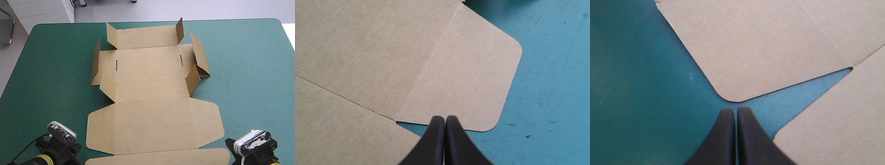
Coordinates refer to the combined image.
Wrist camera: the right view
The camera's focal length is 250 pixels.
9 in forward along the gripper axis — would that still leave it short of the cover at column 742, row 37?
no
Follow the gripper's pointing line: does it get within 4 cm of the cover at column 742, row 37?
yes
